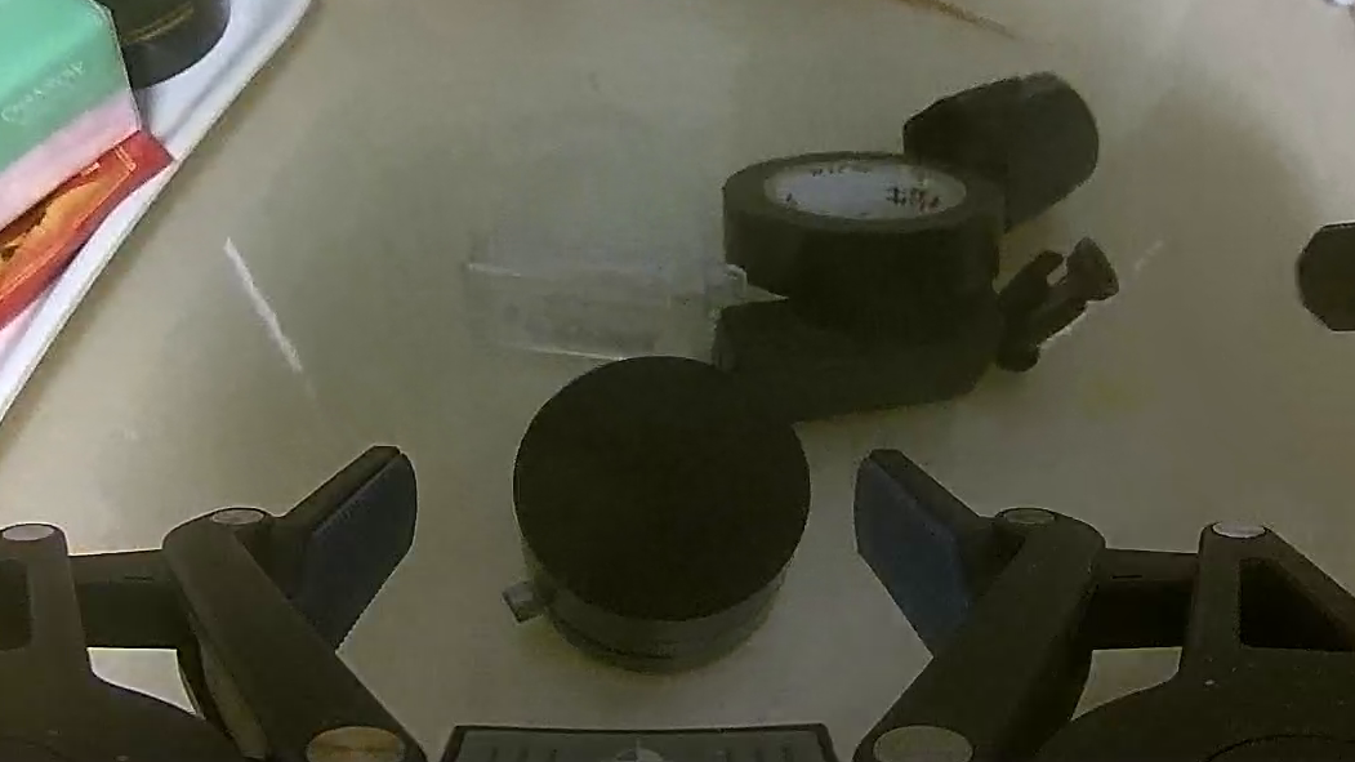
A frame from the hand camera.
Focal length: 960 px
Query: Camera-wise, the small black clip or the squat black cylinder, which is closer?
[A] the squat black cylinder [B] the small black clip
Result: [A]
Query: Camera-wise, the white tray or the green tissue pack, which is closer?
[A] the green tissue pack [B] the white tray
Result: [A]
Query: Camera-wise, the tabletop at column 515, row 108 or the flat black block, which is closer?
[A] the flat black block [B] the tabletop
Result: [A]
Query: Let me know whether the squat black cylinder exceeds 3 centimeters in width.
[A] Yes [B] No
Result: [A]
